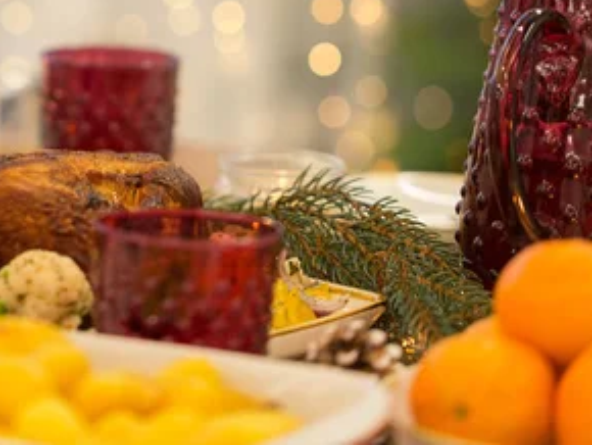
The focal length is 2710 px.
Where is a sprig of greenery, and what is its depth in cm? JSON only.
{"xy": [374, 256], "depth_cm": 138.6}
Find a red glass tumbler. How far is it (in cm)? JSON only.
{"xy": [186, 276], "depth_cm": 114.0}
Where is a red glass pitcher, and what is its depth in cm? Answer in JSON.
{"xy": [588, 103], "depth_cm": 134.0}
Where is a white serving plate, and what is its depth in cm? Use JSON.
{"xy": [276, 341], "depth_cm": 124.2}
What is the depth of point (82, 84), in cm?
171.1
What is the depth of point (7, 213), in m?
1.294
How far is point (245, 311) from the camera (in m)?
1.148
